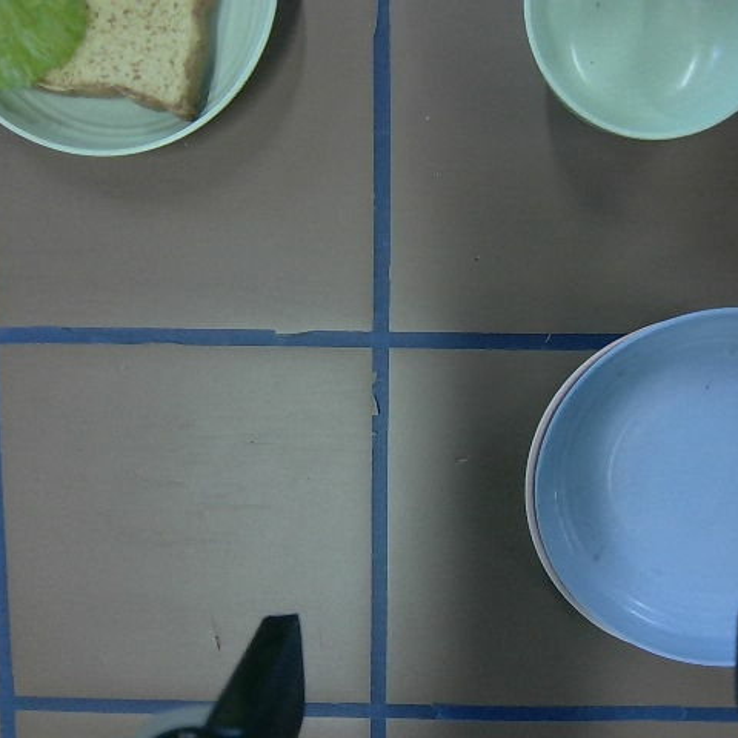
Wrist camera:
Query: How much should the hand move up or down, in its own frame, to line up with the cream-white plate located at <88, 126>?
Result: 172 mm up
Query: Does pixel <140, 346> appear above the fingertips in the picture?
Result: yes
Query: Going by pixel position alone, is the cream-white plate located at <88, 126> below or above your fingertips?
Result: above
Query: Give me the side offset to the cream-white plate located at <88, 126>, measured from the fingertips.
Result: 228 mm left
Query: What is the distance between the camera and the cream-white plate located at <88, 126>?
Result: 412 mm
